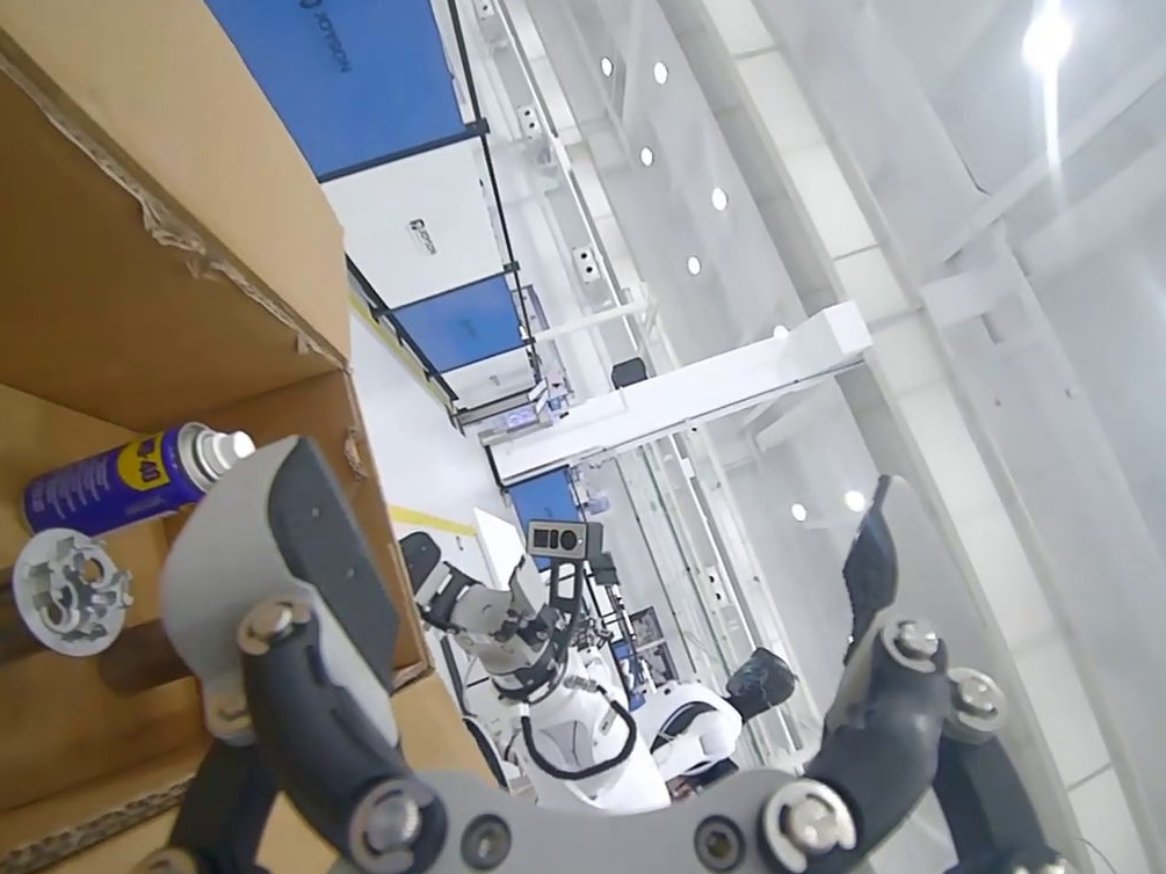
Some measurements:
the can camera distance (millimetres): 284
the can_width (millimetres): 44
